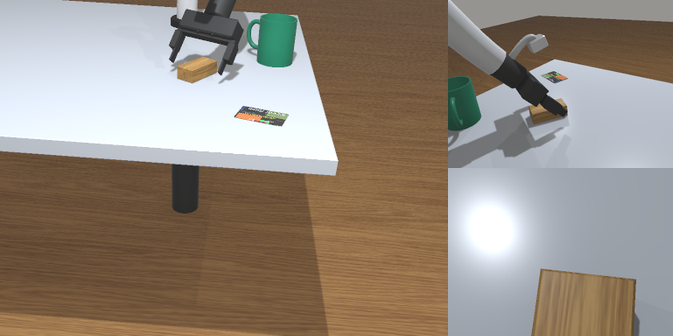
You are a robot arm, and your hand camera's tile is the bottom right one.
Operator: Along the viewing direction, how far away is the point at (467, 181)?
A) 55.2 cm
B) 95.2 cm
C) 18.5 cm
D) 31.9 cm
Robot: C
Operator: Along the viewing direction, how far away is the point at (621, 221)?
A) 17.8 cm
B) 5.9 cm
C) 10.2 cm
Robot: A
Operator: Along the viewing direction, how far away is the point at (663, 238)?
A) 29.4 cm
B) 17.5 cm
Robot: B
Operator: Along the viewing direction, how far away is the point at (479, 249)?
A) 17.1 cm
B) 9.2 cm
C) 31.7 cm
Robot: A
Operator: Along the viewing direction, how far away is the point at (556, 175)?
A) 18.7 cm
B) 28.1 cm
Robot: A
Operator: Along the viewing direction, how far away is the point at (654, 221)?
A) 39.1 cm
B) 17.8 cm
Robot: B
